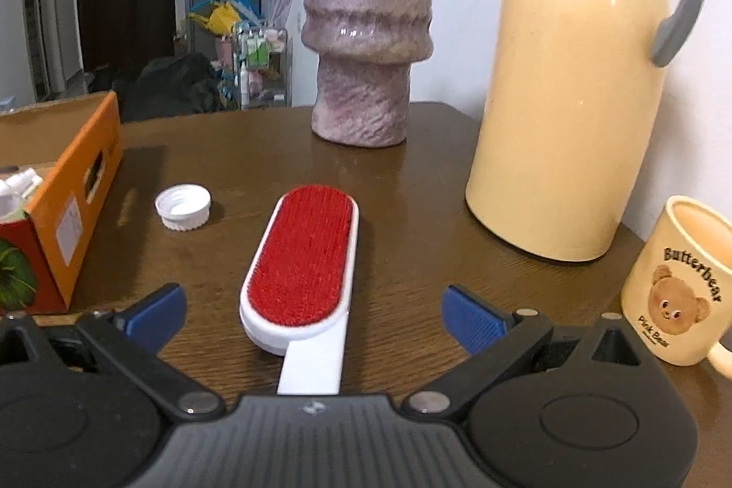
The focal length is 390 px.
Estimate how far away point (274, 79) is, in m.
1.90
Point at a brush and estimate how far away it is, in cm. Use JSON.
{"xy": [298, 284], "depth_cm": 19.6}
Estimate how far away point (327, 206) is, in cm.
25.6
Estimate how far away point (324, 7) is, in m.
0.34
